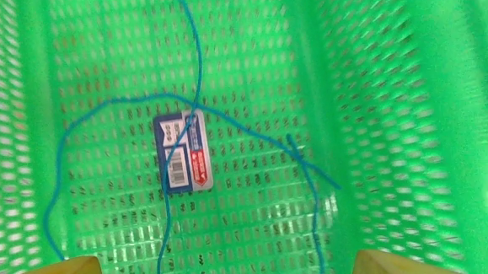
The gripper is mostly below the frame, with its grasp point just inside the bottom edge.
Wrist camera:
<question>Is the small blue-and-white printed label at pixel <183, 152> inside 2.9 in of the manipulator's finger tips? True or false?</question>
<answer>False.</answer>
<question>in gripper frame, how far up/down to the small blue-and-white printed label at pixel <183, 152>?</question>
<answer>1.1 in down.</answer>
